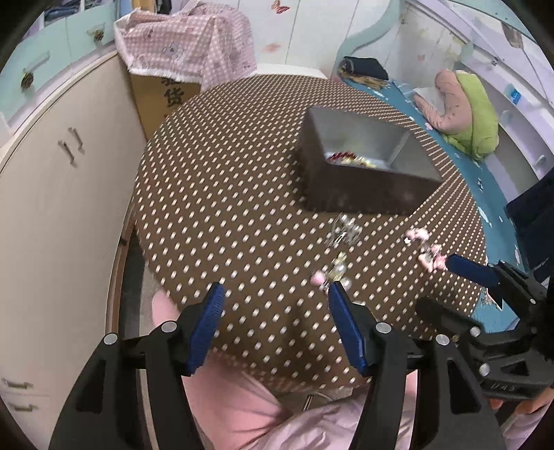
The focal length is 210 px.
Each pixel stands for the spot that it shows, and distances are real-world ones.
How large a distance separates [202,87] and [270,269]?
863 millimetres

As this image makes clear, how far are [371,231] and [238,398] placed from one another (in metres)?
0.31

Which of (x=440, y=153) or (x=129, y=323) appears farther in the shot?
(x=129, y=323)

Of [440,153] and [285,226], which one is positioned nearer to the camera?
[285,226]

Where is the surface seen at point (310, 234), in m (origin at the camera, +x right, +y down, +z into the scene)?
(0.030, 0.002, 0.200)

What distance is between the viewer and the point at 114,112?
0.61 meters

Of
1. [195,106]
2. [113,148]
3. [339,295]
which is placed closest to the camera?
[339,295]

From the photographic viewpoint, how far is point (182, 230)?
0.18 m

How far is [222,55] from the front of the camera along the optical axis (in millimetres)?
630

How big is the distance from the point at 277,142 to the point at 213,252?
16.5cm

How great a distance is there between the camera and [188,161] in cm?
22.7

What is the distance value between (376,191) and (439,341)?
0.504ft

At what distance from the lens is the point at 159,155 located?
228 millimetres

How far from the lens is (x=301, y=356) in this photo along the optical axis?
0.481ft

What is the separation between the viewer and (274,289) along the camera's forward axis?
17.1 cm

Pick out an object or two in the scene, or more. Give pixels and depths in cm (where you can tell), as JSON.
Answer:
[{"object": "cream cabinet", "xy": [58, 180]}, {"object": "grey metal tin", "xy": [350, 193], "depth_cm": 18.7}, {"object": "round brown polka-dot table", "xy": [221, 207], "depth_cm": 20.2}, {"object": "pink checked cloth", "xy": [187, 48]}]

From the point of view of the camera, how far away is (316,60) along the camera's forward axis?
1234mm

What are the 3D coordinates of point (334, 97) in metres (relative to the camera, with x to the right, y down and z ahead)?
(0.114, -0.272, 0.360)
